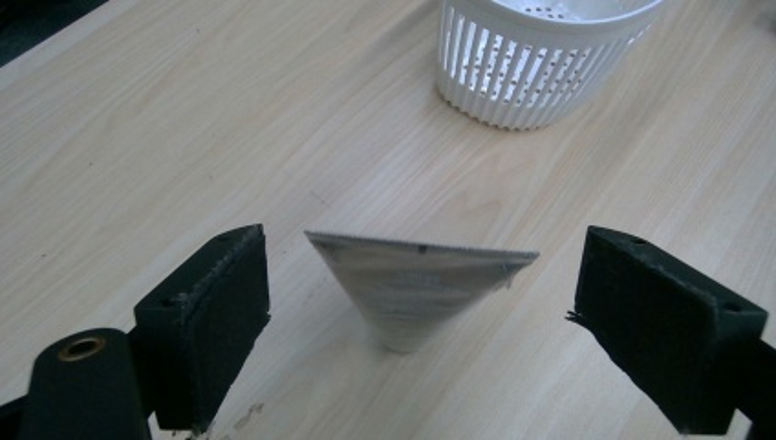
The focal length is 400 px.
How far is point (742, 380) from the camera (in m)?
0.066
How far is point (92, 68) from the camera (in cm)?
31.3
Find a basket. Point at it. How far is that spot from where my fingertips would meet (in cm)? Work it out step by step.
Where the fingertips would meet: pixel (421, 246), depth ≈ 11.4 cm
Basket: pixel (531, 54), depth ≈ 21.2 cm
Forward = object depth − fingertip depth = 21.2 − 11.4 = 9.8 cm
Right of the fingertips ≈ 6.7 cm
Down from the fingertips ≈ -9.6 cm
Total distance = √(forward² + right² + down²) = √(9.8² + 6.7² + (-9.6)²) = 15.3 cm
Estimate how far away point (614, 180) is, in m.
0.272
